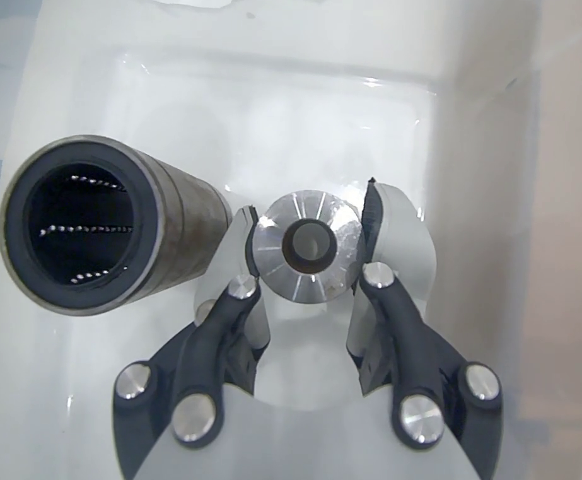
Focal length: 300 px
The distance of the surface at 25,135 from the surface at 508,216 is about 0.221 m.
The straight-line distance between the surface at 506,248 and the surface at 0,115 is 0.231 m.
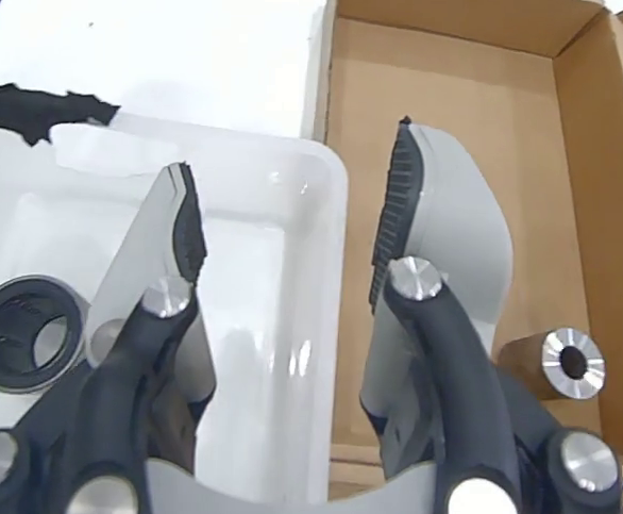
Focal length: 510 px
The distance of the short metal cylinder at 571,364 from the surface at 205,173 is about 0.237 m.
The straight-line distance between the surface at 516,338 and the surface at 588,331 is 0.056 m.
